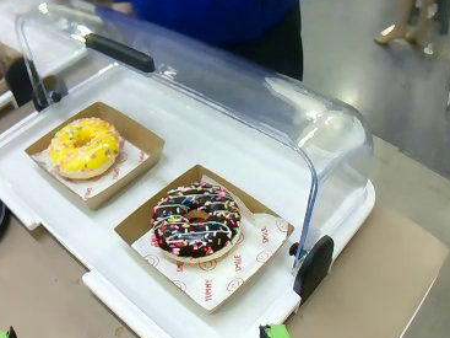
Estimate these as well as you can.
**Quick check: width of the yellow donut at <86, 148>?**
3.4 inches.

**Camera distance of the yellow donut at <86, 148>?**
21.5 inches.

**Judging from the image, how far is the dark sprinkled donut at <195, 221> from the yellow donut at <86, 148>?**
7.2 inches.

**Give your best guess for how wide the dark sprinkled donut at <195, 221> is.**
3.6 inches.

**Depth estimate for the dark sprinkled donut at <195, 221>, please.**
17.8 inches.

